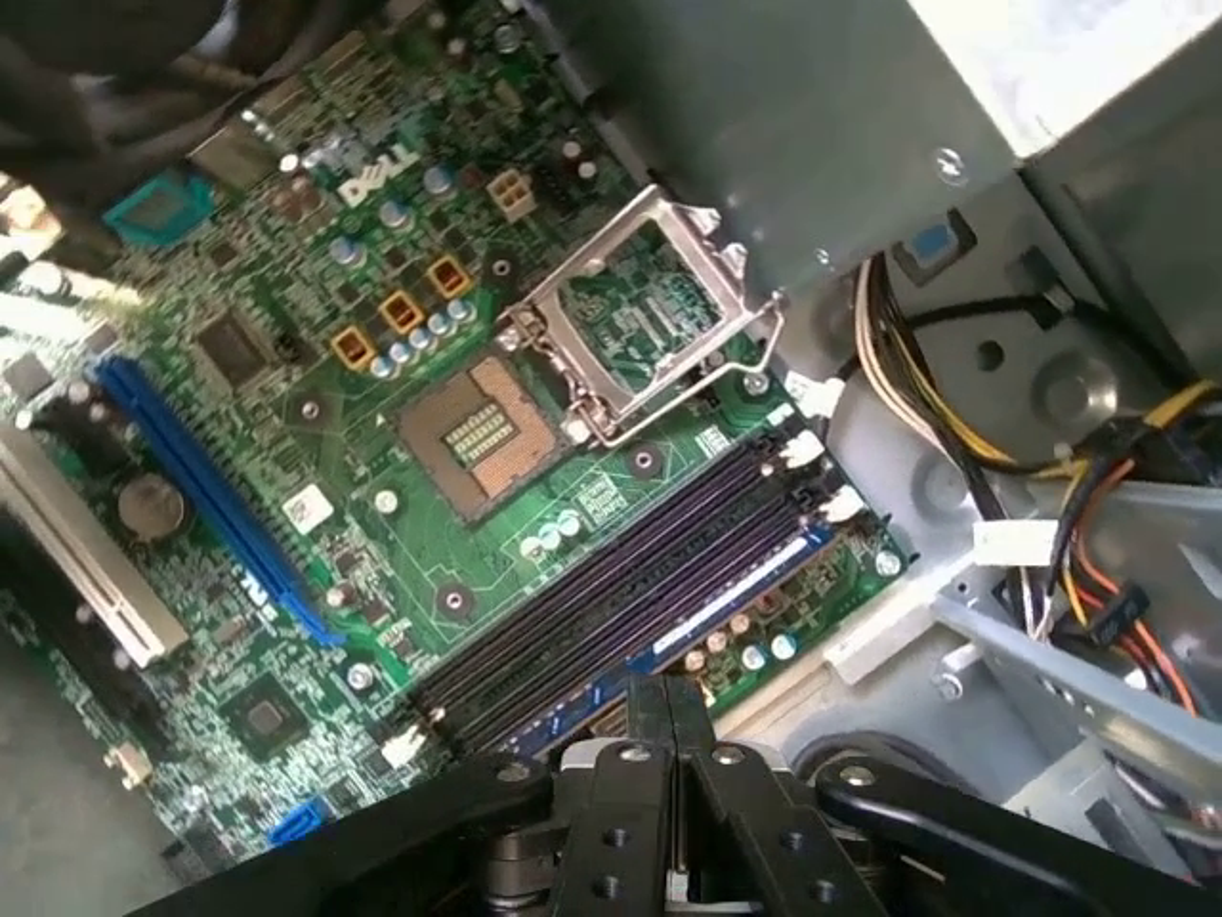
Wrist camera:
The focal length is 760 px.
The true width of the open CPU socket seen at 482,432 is 4.1 cm.
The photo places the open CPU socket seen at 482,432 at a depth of 23.8 cm.
